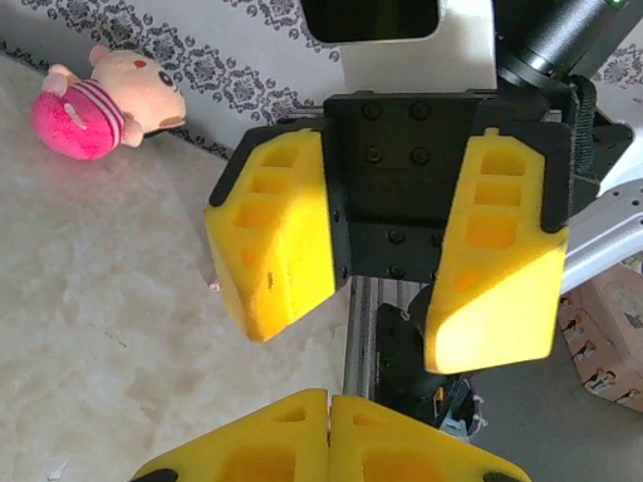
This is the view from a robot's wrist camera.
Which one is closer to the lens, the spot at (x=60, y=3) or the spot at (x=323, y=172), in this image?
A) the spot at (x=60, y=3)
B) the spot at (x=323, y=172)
B) the spot at (x=323, y=172)
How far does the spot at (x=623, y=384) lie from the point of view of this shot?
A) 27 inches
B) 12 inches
A) 27 inches
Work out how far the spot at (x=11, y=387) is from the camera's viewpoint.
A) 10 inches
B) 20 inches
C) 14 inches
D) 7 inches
C) 14 inches
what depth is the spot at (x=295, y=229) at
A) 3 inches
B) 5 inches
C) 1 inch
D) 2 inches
B) 5 inches
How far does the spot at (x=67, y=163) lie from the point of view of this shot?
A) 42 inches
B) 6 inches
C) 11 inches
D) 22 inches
D) 22 inches
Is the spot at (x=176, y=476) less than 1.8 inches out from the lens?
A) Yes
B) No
B) No
